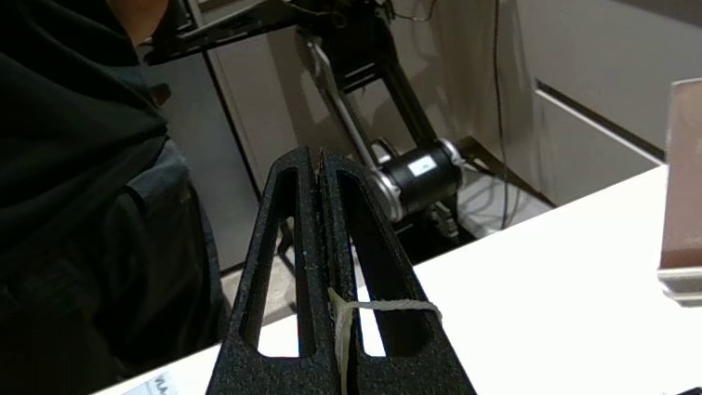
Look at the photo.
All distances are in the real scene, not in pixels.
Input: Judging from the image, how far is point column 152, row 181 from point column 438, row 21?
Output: Around 1307 millimeters.
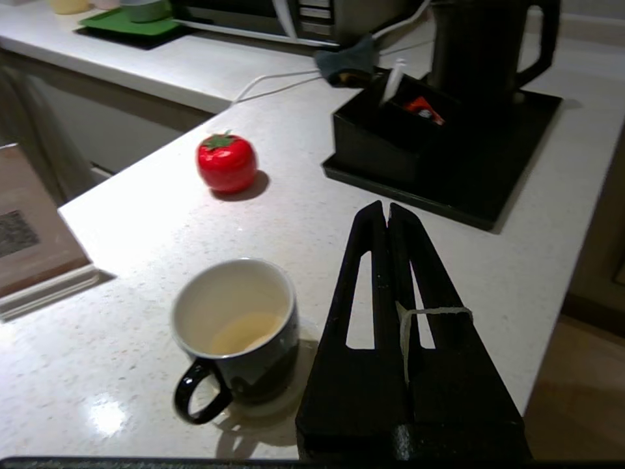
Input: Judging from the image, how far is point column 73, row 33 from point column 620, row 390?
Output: Around 1732 millimeters.
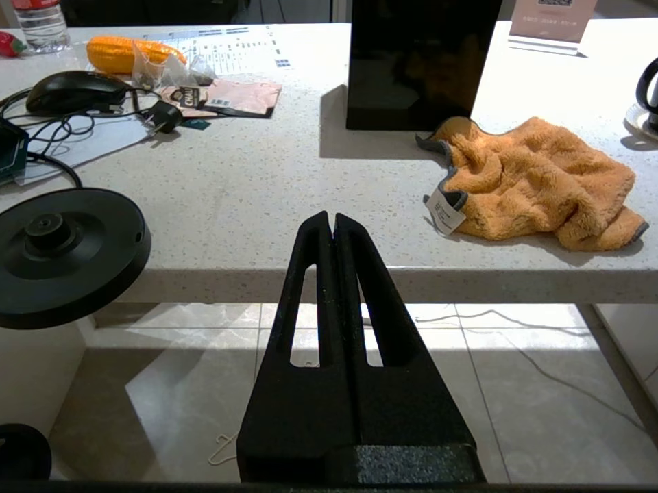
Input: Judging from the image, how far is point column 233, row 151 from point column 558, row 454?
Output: Around 1012 millimeters.
